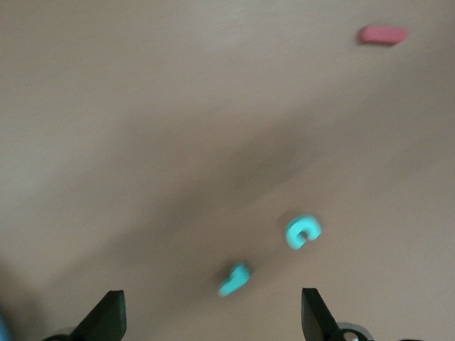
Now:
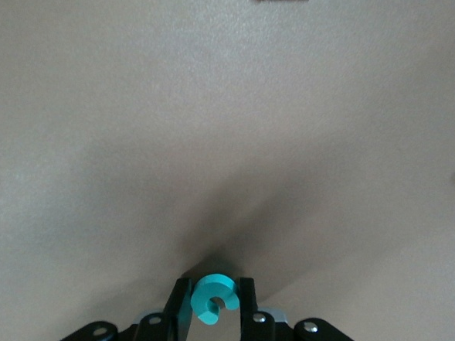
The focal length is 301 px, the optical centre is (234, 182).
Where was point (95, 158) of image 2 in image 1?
[239, 132]
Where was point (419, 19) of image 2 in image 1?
out of view
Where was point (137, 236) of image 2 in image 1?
[255, 185]
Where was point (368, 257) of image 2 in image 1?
[398, 213]
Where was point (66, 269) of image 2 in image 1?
[204, 203]
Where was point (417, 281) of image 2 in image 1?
[427, 233]
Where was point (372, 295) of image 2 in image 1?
[396, 239]
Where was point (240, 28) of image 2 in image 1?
[347, 57]
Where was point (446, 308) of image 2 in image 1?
[441, 252]
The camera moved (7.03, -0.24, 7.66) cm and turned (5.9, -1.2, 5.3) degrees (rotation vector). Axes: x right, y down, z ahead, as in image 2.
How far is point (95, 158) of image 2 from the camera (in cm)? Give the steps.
Same point in image 1: (239, 132)
Lens distortion: small
Corrected for the turn = (239, 132) rotated by (-5.9, 1.2, -5.3) degrees = (242, 163)
Disparity in x = 242 − 95 = 147 px
Pixels from centre = 242 − 234 = 8 px
Depth = (focal length × move right − pixels from centre × move ahead) ÷ disparity = (301 × 7.03 − 8 × 7.66) ÷ 147 = (2116.03 − 61.28) ÷ 147 = 2054.75 ÷ 147 = 14.0 cm
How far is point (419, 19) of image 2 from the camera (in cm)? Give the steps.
Same point in image 1: out of view, so can't triangulate
Depth ≈ 13.3 cm
